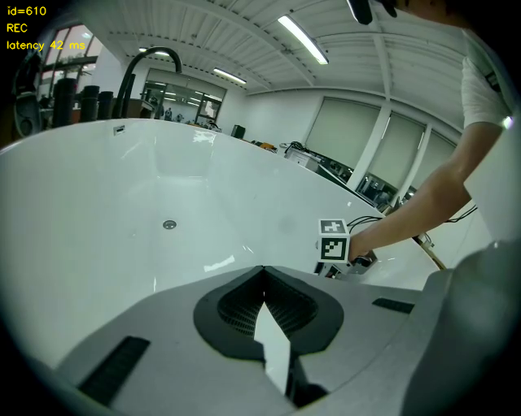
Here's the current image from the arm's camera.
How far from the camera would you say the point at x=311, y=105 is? I'd estimate 8.7 feet.
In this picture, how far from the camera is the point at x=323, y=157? Its depth is about 9.0 feet.
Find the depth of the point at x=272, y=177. 1.8 feet from the camera.
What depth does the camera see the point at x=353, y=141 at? It's roughly 7.2 feet from the lens.
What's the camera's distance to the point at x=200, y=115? Estimated at 13.2 feet.
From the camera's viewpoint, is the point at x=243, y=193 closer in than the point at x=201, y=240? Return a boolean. False
